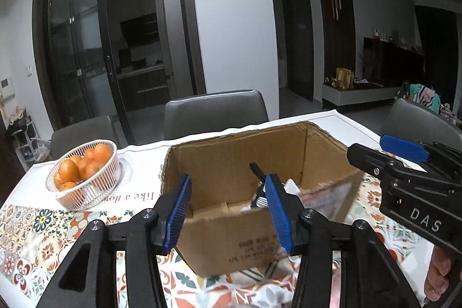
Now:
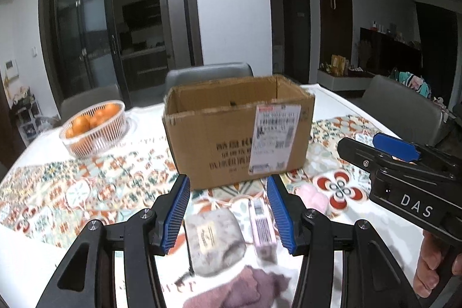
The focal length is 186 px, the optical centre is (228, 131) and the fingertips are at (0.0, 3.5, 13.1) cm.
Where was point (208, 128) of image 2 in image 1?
[229, 227]
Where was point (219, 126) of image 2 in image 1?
[244, 224]
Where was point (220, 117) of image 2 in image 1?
[246, 218]
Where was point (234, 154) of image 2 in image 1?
[262, 247]
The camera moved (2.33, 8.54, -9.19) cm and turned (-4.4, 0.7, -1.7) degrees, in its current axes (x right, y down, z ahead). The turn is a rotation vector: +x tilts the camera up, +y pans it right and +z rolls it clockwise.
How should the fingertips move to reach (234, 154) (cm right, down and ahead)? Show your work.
In image 1: (262, 247)
Lens distortion: too large to triangulate
Estimated depth ≈ 28.6 cm
Right of the camera = (x − centre x) × depth ÷ focal length = (234 − 228) × 28.6 ÷ 186 = 0.9 cm
Down from the camera = (y − centre y) × depth ÷ focal length = (154 − 131) × 28.6 ÷ 186 = 3.5 cm
Offset = (right, down, depth) − fingertips = (0.9, 3.5, 28.6) − (0.0, 3.5, 13.1) = (0.9, 0.0, 15.5) cm
Would closing now pinch that exact spot? no
